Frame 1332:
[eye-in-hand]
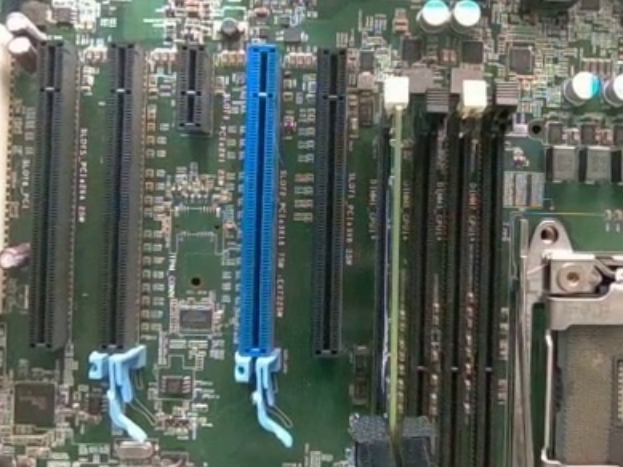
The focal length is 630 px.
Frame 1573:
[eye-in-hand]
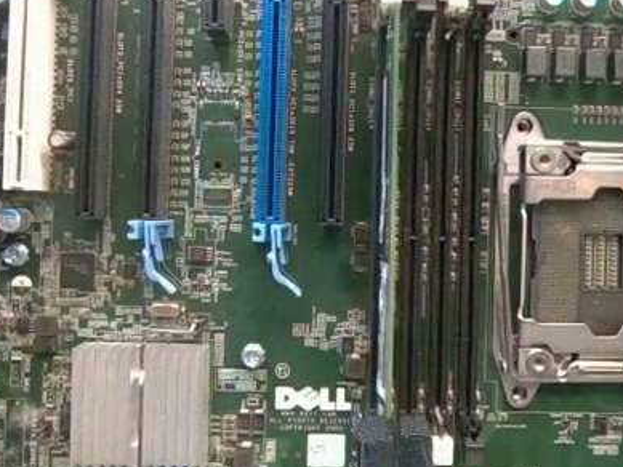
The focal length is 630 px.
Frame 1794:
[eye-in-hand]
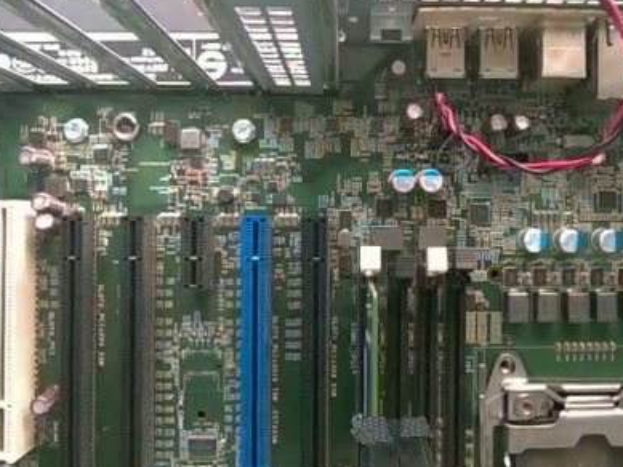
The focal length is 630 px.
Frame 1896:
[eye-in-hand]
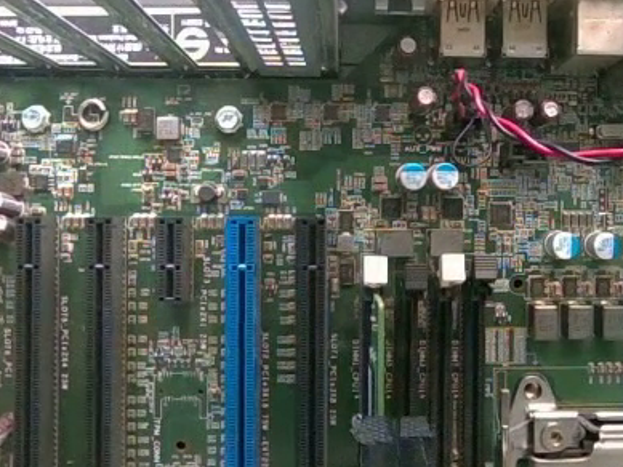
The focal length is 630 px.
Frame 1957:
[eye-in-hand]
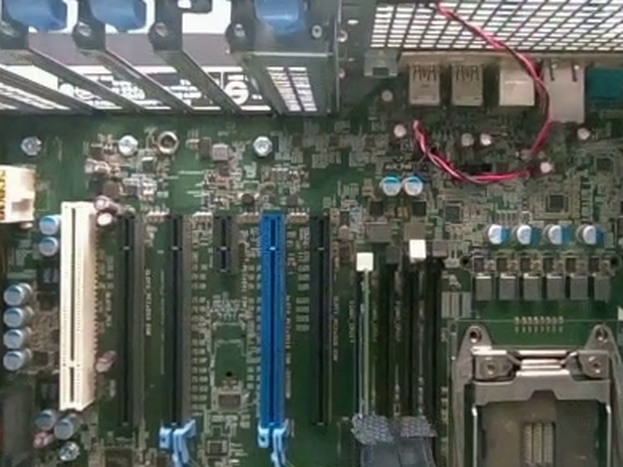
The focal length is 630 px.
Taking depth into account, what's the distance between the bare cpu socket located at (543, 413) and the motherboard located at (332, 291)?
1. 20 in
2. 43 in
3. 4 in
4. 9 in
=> 3. 4 in
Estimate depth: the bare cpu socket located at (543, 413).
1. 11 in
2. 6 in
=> 1. 11 in
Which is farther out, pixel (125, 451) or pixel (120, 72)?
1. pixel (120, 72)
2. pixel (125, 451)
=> 2. pixel (125, 451)
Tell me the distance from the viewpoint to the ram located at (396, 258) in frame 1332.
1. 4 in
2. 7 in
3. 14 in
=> 2. 7 in
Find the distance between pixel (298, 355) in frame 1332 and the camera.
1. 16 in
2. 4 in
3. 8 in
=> 3. 8 in
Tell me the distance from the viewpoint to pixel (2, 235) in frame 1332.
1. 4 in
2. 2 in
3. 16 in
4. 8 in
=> 4. 8 in
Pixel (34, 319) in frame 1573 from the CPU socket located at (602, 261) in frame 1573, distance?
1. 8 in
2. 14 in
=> 1. 8 in
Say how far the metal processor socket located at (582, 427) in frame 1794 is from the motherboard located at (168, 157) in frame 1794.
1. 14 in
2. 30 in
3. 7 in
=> 3. 7 in
